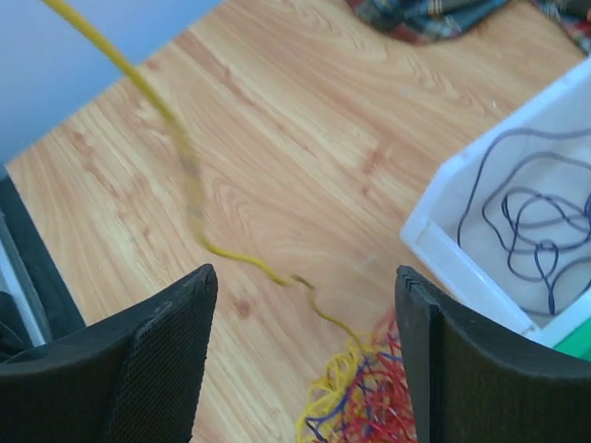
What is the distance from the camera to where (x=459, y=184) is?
0.940 feet

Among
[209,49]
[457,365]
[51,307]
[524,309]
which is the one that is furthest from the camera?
[209,49]

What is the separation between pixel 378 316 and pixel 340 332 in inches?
1.21

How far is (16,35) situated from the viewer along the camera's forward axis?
49.3 cm

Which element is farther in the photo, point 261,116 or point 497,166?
point 261,116

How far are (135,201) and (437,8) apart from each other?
0.349 meters

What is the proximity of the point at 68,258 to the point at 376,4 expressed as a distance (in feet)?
1.297

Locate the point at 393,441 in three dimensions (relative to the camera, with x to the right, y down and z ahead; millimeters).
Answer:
(65, 145, 284)

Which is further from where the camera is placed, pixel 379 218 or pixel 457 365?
pixel 379 218

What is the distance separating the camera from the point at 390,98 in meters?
0.413

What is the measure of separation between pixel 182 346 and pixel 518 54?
0.412 meters

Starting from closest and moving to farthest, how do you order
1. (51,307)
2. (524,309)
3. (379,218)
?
1. (524,309)
2. (379,218)
3. (51,307)

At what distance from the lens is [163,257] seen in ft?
1.324

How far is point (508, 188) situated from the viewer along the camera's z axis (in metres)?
0.333

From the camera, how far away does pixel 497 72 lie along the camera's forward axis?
0.391 metres

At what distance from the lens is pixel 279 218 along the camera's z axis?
38.7cm

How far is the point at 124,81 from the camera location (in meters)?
0.535

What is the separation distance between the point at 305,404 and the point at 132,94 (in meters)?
0.399

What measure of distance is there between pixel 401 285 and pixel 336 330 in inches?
8.04

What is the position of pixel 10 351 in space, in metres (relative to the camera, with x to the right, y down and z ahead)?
(-0.232, 0.107, 0.372)

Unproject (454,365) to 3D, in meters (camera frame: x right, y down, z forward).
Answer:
(0.031, 0.028, 0.082)

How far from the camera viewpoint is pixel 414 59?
16.78 inches

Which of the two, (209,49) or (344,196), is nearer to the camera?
(344,196)
